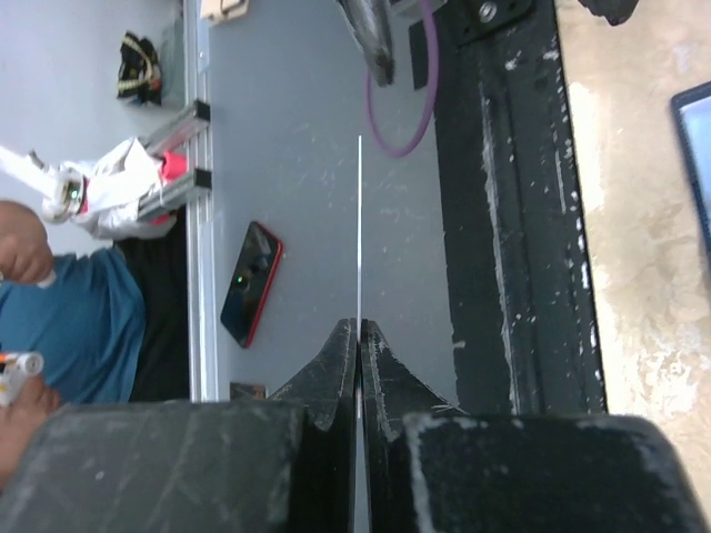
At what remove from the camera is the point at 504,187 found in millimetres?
346

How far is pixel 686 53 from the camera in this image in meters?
0.270

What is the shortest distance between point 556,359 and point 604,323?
0.042 metres

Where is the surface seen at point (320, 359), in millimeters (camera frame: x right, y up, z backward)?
(-10, -20, -103)

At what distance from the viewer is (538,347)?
323mm

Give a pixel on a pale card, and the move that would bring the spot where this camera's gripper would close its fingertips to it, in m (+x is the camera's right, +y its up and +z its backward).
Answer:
[358,222], offset (-0.005, 0.070, -0.298)

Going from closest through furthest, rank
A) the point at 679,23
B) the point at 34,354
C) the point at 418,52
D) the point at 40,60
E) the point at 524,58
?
the point at 679,23 → the point at 524,58 → the point at 418,52 → the point at 34,354 → the point at 40,60

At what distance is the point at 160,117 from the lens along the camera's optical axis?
7.734 feet

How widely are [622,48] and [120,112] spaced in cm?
249.4

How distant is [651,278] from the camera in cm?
27.9

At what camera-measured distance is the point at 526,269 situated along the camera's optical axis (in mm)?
331

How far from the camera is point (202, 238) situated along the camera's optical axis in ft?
2.207

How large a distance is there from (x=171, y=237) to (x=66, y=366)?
32.6 centimetres

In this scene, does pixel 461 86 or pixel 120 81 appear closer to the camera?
pixel 461 86

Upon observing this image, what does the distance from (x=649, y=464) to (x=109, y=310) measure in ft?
3.366

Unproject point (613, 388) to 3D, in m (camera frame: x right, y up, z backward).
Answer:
(0.168, -0.077, -0.291)

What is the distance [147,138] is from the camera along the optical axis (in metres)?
0.782

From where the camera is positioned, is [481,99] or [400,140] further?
[400,140]
